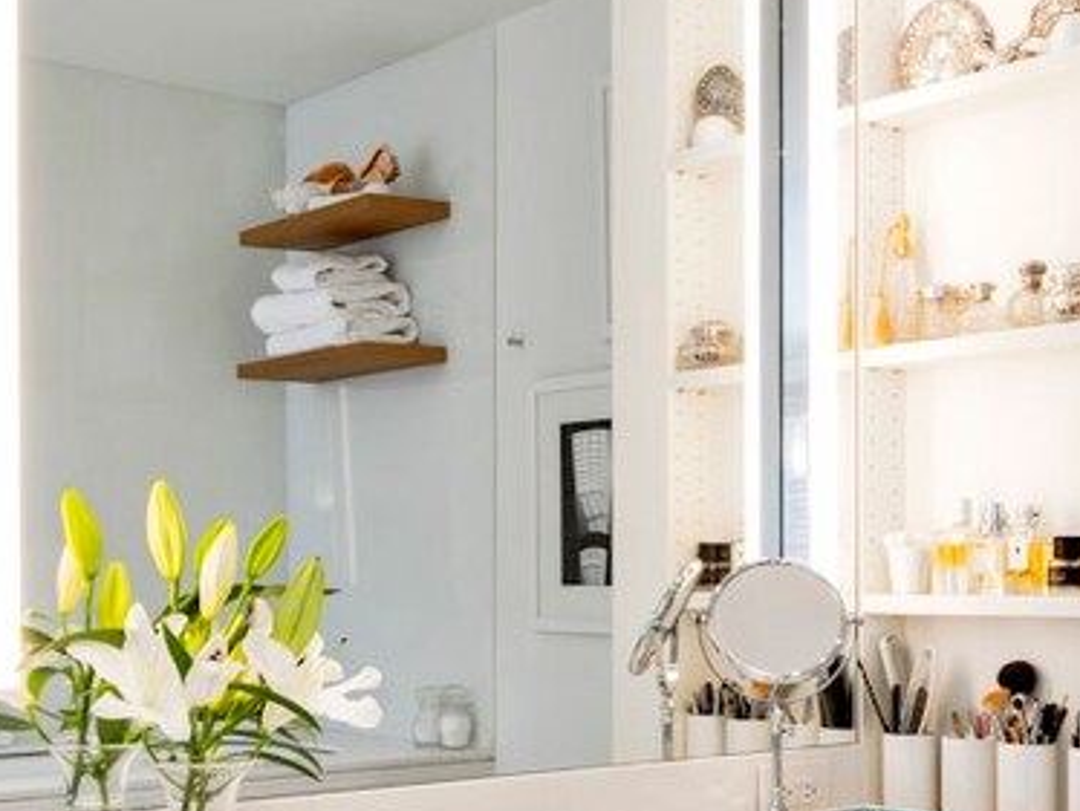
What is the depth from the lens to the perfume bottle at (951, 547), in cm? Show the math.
Opposite edges: (961, 497), (962, 596)
Real span parallel to the image plane ≈ 13.5 cm
Span in pixels = √((962 − 961)² + (596 − 497)²) = 99 px
Focal length ≈ 1790 px
Distance from the camera = focal length × real span / span in pixels = 1790 × 13.5 / 99 = 244.1 cm
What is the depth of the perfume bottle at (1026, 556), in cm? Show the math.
Opposite edges: (1026, 505), (1026, 594)
Real span parallel to the image plane ≈ 11.7 cm
Span in pixels = 594 − 505 = 89 px
Distance from the camera = focal length × real span / span in pixels = 1790 × 11.7 / 89 = 235.3 cm
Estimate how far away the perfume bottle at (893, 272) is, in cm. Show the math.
Opposite edges: (900, 214), (894, 344)
Real span parallel to the image plane ≈ 18.4 cm
Span in pixels = √((900 − 894)² + (344 − 214)²) = 130 px
Distance from the camera = focal length × real span / span in pixels = 1790 × 18.4 / 130 = 253.4 cm
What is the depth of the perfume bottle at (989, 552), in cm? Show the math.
Opposite edges: (990, 498), (989, 594)
Real span parallel to the image plane ≈ 13.0 cm
Span in pixels = √((990 − 989)² + (594 − 498)²) = 96 px
Distance from the camera = focal length × real span / span in pixels = 1790 × 13.0 / 96 = 242.4 cm
